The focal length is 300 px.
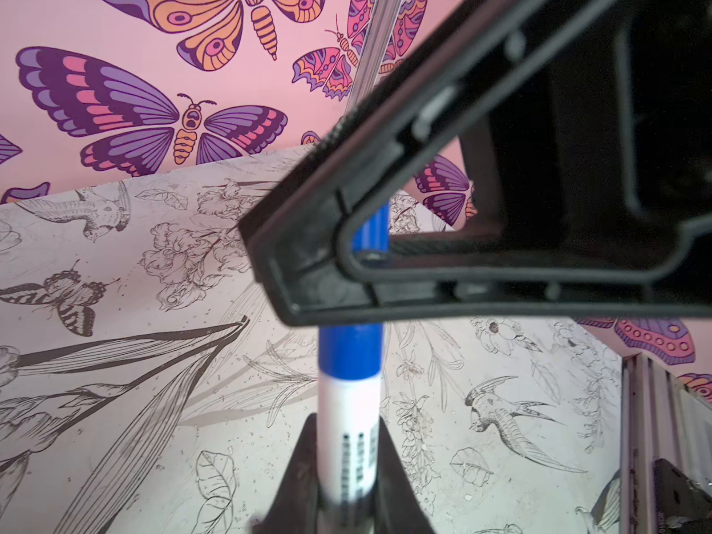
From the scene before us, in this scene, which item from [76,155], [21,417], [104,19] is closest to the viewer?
[21,417]

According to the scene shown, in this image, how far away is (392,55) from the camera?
629mm

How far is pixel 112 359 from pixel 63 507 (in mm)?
104

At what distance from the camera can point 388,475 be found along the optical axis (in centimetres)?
6.9

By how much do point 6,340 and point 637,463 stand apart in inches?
27.86

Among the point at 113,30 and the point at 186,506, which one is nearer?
the point at 186,506

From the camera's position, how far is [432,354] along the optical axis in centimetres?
40.4

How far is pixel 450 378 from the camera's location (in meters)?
0.390

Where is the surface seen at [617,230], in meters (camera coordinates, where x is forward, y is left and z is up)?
(0.056, -0.047, 0.006)

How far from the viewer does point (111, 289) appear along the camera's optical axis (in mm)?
308

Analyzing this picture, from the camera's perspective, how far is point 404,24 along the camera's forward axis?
1.949 feet

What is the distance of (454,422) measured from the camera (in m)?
0.351

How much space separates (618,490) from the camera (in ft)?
1.222

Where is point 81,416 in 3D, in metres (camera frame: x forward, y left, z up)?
(0.236, 0.224, -0.114)

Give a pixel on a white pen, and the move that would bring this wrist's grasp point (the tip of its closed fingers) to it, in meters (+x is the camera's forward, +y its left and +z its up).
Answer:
(349, 416), offset (-0.033, -0.004, 0.020)

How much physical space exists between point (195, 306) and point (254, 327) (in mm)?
68

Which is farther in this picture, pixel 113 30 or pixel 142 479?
pixel 113 30

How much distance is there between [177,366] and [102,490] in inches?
3.76
